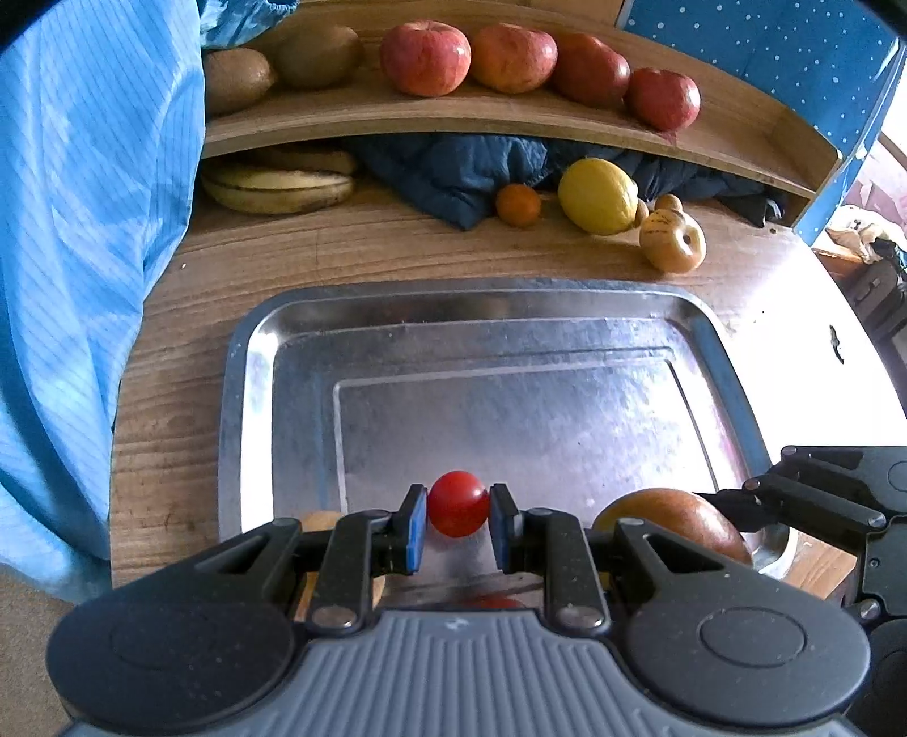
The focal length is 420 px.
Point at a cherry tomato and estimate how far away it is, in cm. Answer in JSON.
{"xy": [456, 510], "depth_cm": 14.1}
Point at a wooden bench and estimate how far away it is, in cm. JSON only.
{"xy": [187, 272], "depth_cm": 22.4}
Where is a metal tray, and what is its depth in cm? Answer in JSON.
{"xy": [249, 363], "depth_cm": 18.5}
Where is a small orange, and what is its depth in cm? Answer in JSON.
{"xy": [517, 204], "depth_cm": 26.8}
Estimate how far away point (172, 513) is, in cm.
15.7
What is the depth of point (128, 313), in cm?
18.2
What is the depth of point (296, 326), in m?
0.208
